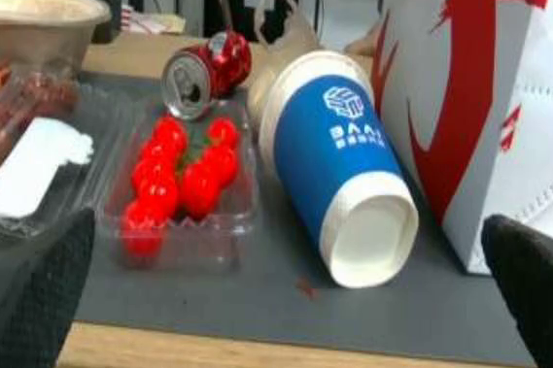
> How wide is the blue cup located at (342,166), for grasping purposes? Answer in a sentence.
Edge to edge, the blue cup located at (342,166) spans 0.074 m.
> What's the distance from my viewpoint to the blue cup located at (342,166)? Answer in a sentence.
By my estimate, the blue cup located at (342,166) is 0.280 m from the camera.
